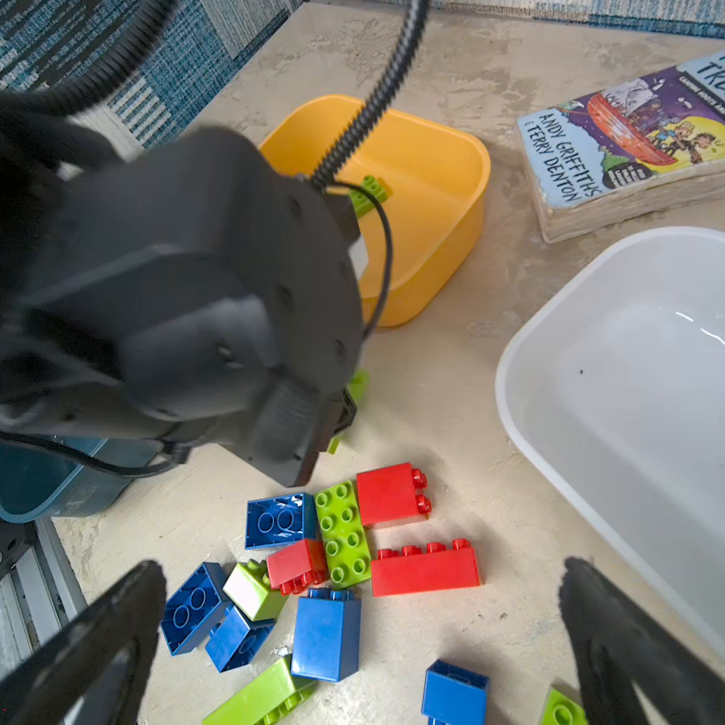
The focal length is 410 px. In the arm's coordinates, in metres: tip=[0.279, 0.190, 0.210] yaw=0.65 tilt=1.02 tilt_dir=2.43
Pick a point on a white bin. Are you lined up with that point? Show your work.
White bin: at (700, 407)
Spot straight below the gripper: (465, 604)
Gap right in the image: about 0.159 m
Gap up in the image: about 0.100 m
Image right, in the arm's axes = (cos(yaw), sin(yaw)) = (cos(0.65), sin(0.65)) = (0.796, 0.605)
Image up, in the arm's axes = (-sin(yaw), cos(yaw)) = (-0.605, 0.796)
Move = gap right * image right + gap up * image up = 0.159 * (0.796, 0.605) + 0.100 * (-0.605, 0.796) = (0.066, 0.176) m
Target = tip + move = (0.279, 0.190) + (0.066, 0.176) = (0.345, 0.366) m
Length of the move = sqrt(0.066^2 + 0.176^2) = 0.188 m
Lined up (within 0.02 m)? 0.188 >= 0.02, so no
